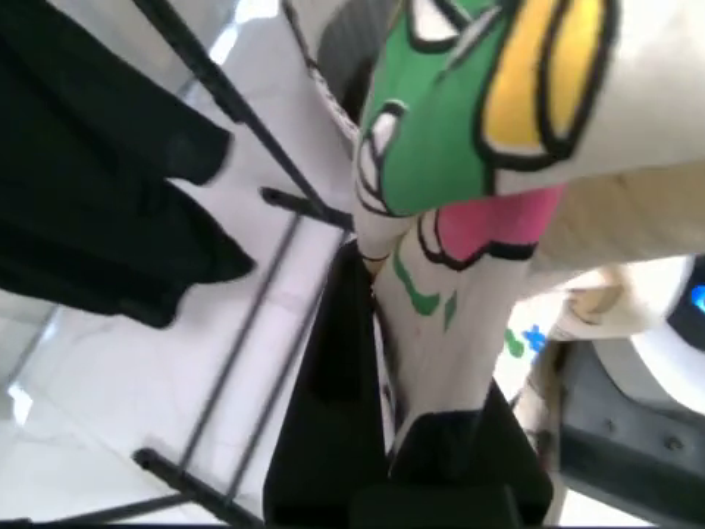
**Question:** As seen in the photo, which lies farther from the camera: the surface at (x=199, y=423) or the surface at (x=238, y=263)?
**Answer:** the surface at (x=199, y=423)

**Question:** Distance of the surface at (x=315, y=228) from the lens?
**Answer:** 1233mm

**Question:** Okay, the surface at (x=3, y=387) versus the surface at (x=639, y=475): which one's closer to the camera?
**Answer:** the surface at (x=639, y=475)

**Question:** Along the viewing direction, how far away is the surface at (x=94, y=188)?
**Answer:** 500mm

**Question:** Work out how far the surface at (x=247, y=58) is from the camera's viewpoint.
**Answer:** 1479mm

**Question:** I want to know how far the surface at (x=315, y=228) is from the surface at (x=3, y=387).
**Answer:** 981mm

